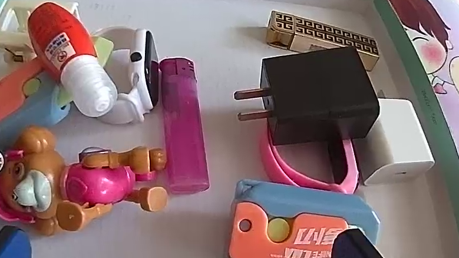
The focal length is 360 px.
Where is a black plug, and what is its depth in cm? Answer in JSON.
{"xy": [317, 94], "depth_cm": 15.7}
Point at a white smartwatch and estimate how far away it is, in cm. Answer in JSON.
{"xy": [134, 60], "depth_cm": 17.7}
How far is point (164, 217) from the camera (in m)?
0.169
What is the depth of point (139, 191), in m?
0.149
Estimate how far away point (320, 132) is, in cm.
16.4
